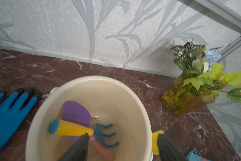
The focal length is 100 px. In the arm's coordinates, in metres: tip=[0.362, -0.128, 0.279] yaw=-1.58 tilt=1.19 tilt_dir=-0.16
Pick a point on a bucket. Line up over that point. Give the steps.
Bucket: at (89, 79)
Where the gripper would land: (93, 159)
Error right in the picture ~ -0.051 m
Error up in the picture ~ 0.133 m
Picture right, in the arm's axes = (cos(yaw), sin(yaw)) = (cos(-1.58), sin(-1.58)) = (-0.009, -1.000)
Picture up, in the arm's axes = (-sin(yaw), cos(yaw)) = (1.000, -0.009)
Move = error right * picture right + error up * picture up = -0.051 * (-0.009, -1.000) + 0.133 * (1.000, -0.009) = (0.133, 0.050) m
Goal = tip + move = (0.362, -0.128) + (0.133, 0.050) = (0.495, -0.078) m
Length of the move = sqrt(0.133**2 + 0.050**2) = 0.142 m
Lined up before moving (within 0.02 m)? 0.142 >= 0.02, so no
